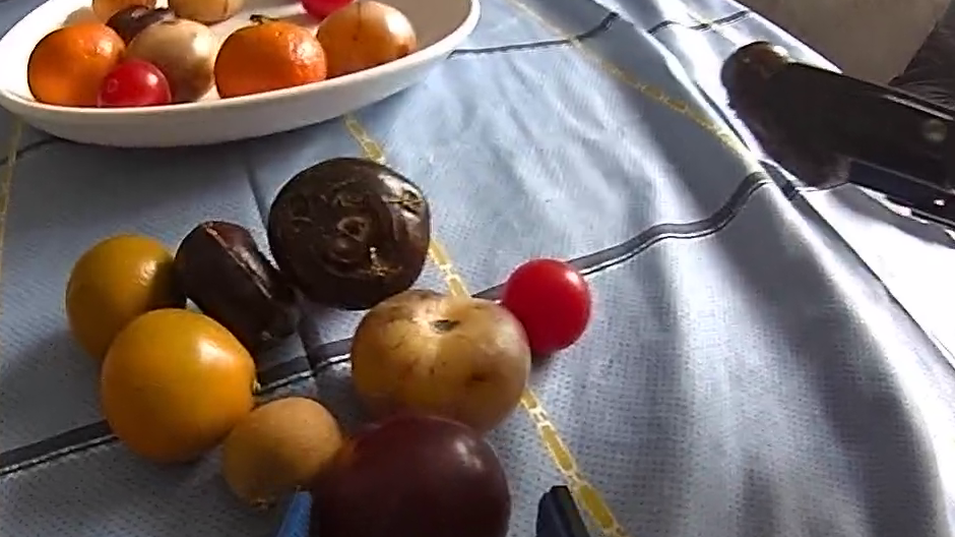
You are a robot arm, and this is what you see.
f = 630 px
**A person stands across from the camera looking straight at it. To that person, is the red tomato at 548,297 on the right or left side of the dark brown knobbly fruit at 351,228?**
left

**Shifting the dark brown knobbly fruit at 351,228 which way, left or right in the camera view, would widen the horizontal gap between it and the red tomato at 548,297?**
left

